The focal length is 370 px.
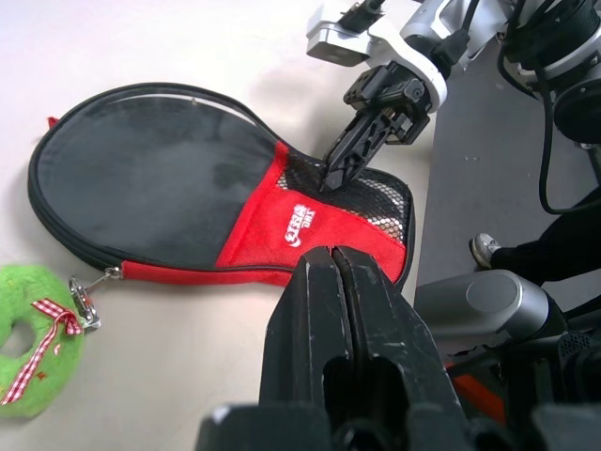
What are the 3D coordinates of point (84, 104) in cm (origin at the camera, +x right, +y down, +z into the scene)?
(-15.7, -9.0, 26.7)

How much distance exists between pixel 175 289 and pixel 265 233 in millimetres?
71

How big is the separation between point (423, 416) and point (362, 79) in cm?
25.8

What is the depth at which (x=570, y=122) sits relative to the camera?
0.293 metres

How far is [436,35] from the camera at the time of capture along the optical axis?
0.267 m

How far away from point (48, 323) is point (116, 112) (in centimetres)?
16.0

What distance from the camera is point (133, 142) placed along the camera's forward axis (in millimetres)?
268

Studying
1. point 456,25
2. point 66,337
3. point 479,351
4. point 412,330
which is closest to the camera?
point 412,330

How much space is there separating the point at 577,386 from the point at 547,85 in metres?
0.255

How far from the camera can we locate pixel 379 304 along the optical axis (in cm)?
6.9

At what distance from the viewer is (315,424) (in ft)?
0.169

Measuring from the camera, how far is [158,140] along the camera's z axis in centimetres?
27.5

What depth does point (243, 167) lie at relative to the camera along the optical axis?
0.284 m

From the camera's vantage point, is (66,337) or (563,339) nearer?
(66,337)

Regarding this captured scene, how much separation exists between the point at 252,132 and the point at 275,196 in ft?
0.204

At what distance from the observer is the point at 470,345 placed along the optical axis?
433 millimetres

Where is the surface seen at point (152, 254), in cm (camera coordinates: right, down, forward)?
(-9.2, 1.7, 23.0)

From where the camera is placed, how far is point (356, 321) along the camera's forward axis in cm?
6.5

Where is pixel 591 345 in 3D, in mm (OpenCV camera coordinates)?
(264, 107, 331)

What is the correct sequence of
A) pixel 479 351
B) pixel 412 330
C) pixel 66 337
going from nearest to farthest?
pixel 412 330
pixel 66 337
pixel 479 351

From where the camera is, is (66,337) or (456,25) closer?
(66,337)

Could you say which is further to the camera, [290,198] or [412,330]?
[290,198]
